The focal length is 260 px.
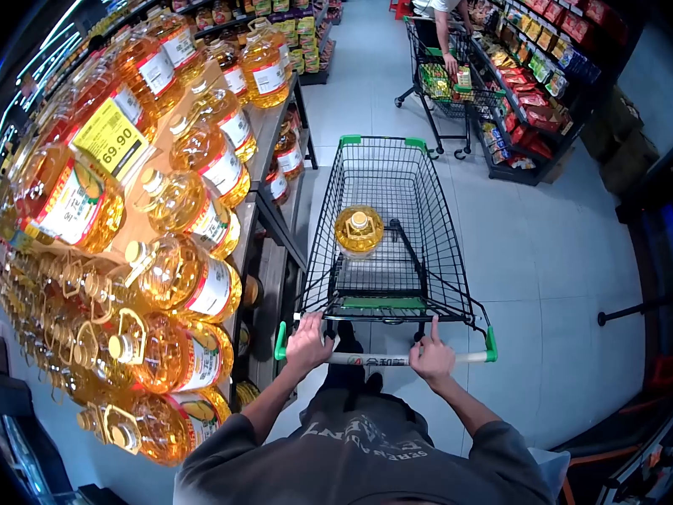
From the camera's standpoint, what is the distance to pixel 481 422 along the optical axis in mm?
357

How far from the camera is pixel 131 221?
50.2 cm

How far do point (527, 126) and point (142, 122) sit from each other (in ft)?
6.733

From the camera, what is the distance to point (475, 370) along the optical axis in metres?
1.324

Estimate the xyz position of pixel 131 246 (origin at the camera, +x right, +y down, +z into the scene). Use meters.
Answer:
(-0.371, -0.014, 0.358)

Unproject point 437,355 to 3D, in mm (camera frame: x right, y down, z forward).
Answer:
(212, 217, 484)

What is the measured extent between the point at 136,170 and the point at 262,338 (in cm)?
79.7

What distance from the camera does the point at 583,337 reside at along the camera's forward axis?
49.11 inches

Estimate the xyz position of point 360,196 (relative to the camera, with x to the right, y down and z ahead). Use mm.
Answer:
(112, -264, 1202)

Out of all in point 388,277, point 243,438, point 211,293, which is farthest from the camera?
point 388,277

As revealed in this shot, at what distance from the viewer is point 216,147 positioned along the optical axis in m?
0.588

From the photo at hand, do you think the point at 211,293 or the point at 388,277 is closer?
the point at 211,293

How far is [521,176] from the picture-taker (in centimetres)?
167.9

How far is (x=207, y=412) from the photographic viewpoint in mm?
466

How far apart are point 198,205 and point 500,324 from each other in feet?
5.634

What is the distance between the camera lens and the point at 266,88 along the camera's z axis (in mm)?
864

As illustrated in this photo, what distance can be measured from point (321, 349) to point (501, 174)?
196.7cm

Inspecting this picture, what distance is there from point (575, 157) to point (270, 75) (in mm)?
2266

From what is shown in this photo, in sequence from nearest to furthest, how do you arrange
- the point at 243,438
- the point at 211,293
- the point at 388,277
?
the point at 243,438 < the point at 211,293 < the point at 388,277

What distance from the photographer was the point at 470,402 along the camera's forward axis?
39.6 cm

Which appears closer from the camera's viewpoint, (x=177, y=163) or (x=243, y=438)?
(x=243, y=438)

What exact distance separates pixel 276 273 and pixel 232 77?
897 millimetres

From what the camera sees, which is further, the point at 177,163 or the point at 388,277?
the point at 388,277
